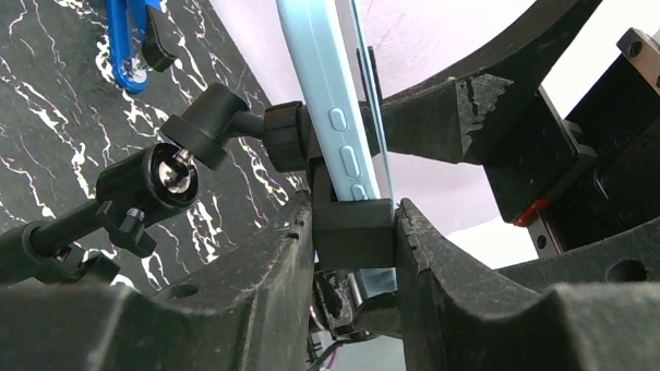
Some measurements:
1. How far away from the viewer does the phone at (316,6) sit?
8.8 centimetres.
